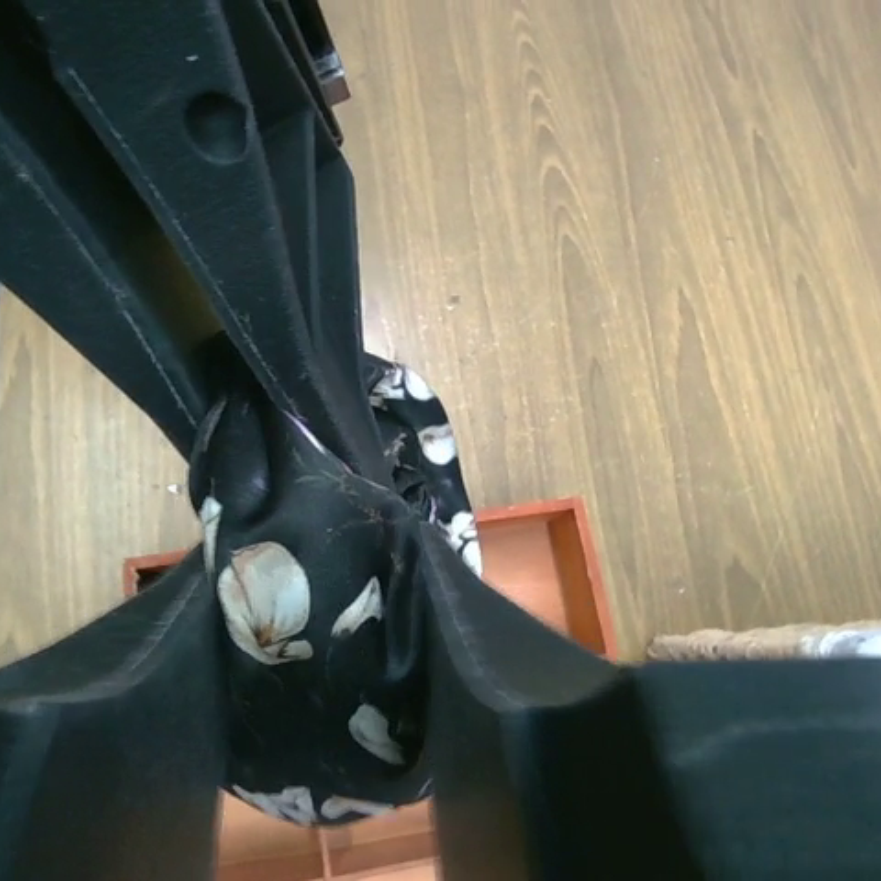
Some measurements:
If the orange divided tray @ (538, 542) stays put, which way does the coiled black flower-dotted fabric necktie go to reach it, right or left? right
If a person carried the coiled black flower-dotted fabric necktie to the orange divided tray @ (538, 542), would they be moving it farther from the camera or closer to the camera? farther
